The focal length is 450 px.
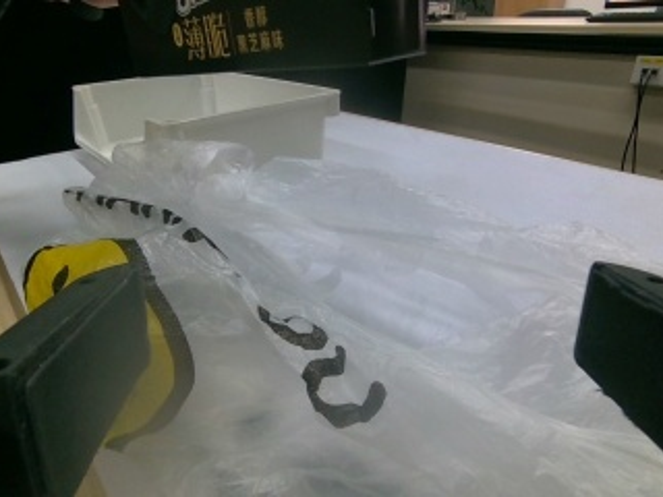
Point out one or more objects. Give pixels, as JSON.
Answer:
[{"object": "crumpled bag", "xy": [318, 301]}, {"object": "white tray", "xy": [212, 114]}]

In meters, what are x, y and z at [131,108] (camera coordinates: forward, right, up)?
(0.597, -0.269, 0.188)

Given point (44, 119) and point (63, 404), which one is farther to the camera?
point (44, 119)

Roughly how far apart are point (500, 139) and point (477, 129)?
0.09 m

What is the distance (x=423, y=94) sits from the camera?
5.607ft

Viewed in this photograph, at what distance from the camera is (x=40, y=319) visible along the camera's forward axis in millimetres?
65

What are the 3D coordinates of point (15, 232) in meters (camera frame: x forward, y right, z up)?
(0.370, -0.266, 0.013)

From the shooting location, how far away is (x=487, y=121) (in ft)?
5.23

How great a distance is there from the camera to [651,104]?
1271mm

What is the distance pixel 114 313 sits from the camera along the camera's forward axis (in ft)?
0.25

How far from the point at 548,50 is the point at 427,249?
135.8 cm

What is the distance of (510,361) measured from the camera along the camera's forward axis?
0.23 m

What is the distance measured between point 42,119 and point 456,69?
128.7 cm

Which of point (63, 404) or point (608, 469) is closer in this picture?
point (63, 404)

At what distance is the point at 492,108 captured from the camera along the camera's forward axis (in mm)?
1564

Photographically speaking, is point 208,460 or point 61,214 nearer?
point 208,460

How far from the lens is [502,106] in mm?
1539

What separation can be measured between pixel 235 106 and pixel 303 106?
0.715 feet
